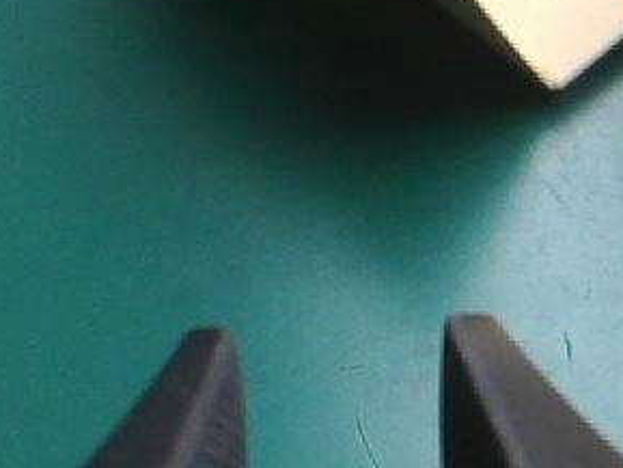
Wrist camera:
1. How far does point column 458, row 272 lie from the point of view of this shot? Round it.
Looks like 11in.
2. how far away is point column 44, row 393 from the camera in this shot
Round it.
11in.
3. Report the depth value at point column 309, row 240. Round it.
The depth is 11in.
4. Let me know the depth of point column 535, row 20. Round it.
That's 13in.
